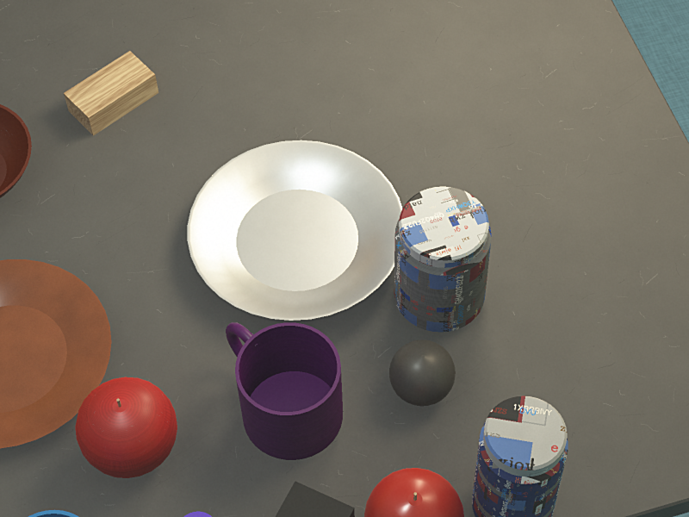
Please tell me the depth of the jar at 441,258 as seen from the camera.

Approximately 1.24m.

Please tell me the depth of the ball at 422,372 as seen from the camera.

Approximately 1.26m.

Please tell me the depth of the block at 111,92 as seen from the camera.

Approximately 1.46m.

